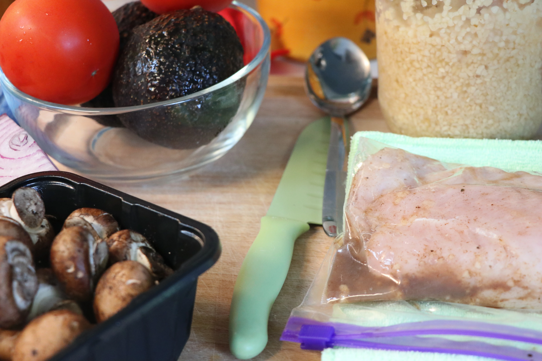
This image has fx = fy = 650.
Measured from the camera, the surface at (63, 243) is 29.8 cm away.
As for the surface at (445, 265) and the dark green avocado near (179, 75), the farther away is the dark green avocado near (179, 75).
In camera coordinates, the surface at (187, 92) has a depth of 40.0 cm.
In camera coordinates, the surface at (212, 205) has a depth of 43.2 cm.
